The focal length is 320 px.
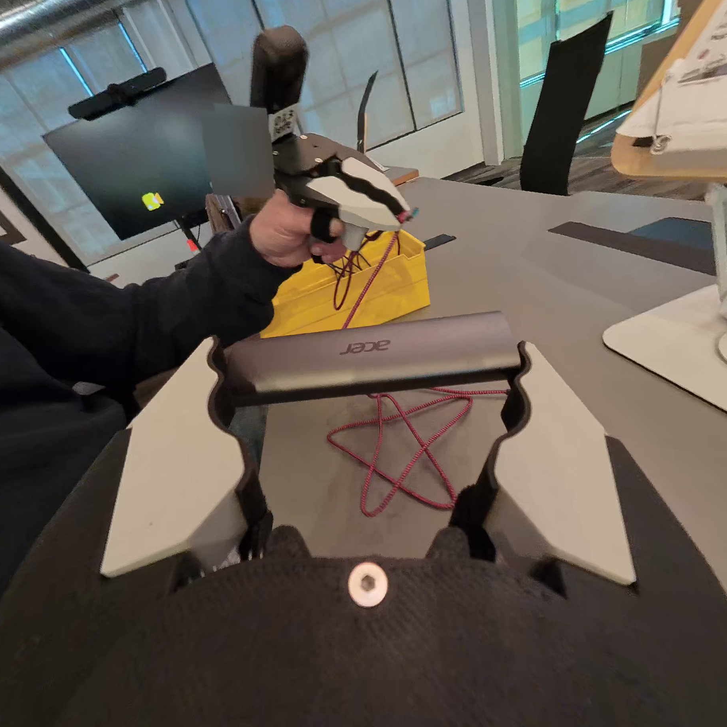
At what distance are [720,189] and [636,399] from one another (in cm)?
17.4

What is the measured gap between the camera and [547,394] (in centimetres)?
9.5

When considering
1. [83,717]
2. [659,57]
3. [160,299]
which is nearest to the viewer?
[83,717]

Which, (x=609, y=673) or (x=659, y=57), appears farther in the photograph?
(x=659, y=57)

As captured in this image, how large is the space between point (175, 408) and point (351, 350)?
0.06 m

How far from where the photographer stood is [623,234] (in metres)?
0.52

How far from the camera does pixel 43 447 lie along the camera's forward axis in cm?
28.0

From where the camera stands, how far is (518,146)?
14.822 ft

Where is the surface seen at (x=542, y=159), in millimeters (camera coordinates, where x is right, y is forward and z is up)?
(654, 1165, 742)

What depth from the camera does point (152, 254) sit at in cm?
455.7

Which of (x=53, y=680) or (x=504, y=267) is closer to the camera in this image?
(x=53, y=680)

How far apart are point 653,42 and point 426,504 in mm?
4679

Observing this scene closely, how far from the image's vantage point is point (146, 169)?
3142mm

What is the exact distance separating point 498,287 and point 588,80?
0.88 m

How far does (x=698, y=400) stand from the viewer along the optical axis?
0.26m

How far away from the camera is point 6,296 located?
0.33 meters

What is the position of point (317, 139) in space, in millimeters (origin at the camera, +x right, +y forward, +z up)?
(-46, 327, 226)

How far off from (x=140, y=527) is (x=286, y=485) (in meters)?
0.29

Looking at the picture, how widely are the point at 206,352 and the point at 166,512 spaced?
6.1cm

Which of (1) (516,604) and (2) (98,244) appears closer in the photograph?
(1) (516,604)

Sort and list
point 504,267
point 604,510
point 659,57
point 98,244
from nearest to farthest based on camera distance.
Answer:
1. point 604,510
2. point 504,267
3. point 659,57
4. point 98,244

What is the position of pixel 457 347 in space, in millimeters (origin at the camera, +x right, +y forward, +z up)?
(34, 116, 5)

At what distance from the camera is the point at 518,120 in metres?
4.33
